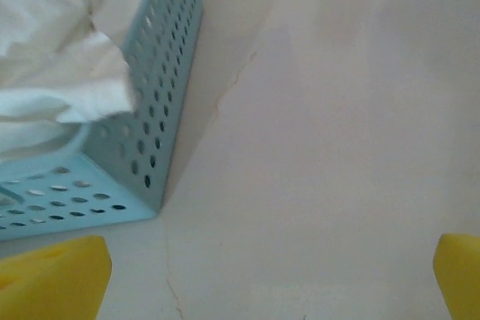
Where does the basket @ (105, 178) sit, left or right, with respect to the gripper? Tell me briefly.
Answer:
left
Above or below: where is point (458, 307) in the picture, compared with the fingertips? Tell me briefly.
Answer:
In the picture, point (458, 307) is below the fingertips.
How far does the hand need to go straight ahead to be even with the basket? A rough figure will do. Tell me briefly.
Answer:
0.07 m.
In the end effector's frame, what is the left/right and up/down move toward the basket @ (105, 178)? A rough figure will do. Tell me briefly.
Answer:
The gripper should go 0.08 m left and 0.02 m down.
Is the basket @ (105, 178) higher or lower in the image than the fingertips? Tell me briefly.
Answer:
In the image, the basket @ (105, 178) appears higher than the fingertips.
